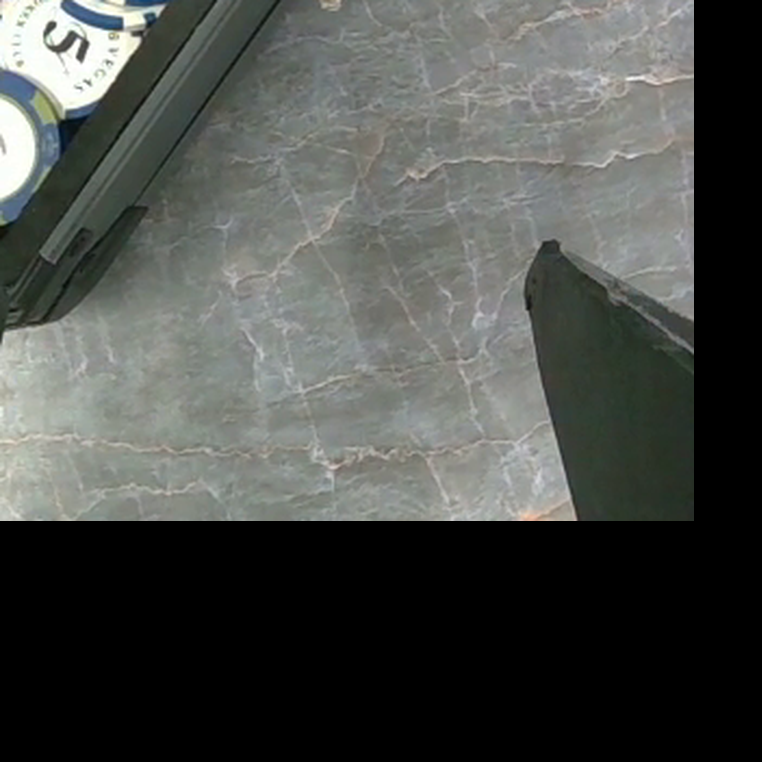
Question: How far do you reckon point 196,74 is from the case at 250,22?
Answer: 2.4 centimeters

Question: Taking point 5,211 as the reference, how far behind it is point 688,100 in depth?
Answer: 3.7 centimeters

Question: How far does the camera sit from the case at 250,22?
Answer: 23.4 centimeters

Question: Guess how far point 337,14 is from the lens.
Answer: 26.7 centimeters

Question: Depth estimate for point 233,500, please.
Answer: 26.5 centimeters

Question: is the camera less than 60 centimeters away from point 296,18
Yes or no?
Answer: Yes

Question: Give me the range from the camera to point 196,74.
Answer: 22.1 centimeters

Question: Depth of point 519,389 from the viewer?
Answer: 26.5 centimeters

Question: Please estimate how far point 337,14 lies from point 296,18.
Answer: 1.2 centimeters

